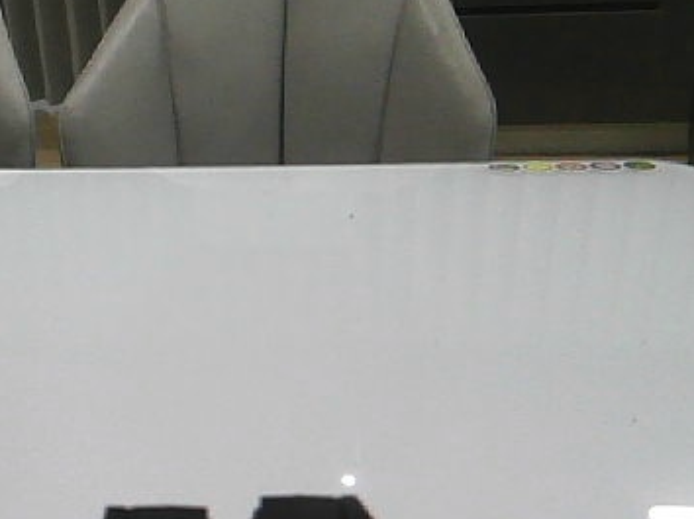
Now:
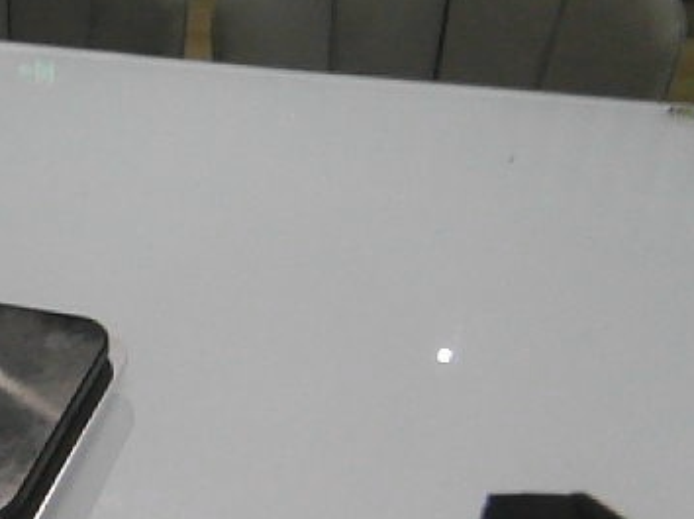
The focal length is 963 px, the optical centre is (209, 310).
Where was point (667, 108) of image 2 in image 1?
[487, 166]
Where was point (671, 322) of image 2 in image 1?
[514, 328]
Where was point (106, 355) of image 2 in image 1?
out of view
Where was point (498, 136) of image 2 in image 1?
[337, 201]
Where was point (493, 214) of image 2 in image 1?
[338, 261]
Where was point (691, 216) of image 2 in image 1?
[520, 245]
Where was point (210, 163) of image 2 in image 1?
[60, 248]
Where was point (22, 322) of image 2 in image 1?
out of view
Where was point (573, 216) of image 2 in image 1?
[413, 255]
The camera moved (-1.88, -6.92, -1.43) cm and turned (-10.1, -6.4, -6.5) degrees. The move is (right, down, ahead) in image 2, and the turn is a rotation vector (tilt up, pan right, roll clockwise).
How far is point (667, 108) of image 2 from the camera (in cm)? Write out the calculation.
Match in image 1: (487, 166)
Lens distortion: small
With the camera's turn undone = (487, 166) rotated by (10.1, 6.4, 6.5) degrees = (649, 18)
Parallax in y = 18 - 108 = -90 px
Pixels from centre = 18 - 310 = -292 px
Depth = (focal length * move down - pixels from centre * move ahead) / parallax = (963 * (-6.92) - (-292) * (-1.43)) / (-90) = (-6663.96 - 417.56) / (-90) = -7081.52 / (-90) = 78.7 cm
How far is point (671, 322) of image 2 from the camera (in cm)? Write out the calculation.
Match in image 1: (514, 328)
Lens distortion: small
With the camera's turn undone = (514, 328) rotated by (10.1, 6.4, 6.5) degrees = (646, 197)
Parallax in y = 197 - 322 = -125 px
Pixels from centre = 197 - 310 = -113 px
Depth = (focal length * move down - pixels from centre * move ahead) / parallax = (963 * (-6.92) - (-113) * (-1.43)) / (-125) = (-6663.96 - 161.59) / (-125) = -6825.55 / (-125) = 54.6 cm
